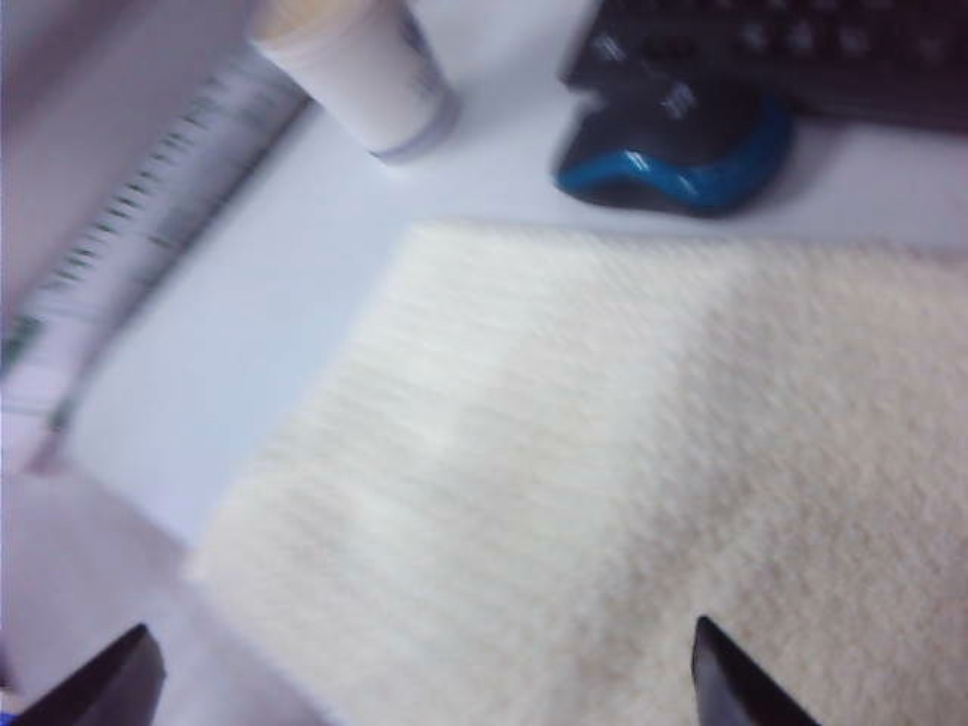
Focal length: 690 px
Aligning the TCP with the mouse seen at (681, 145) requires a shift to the right.
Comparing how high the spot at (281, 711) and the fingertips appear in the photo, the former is lower.
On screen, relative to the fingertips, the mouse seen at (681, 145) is higher.
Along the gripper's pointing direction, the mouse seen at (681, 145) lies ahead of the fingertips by 7.6 in.
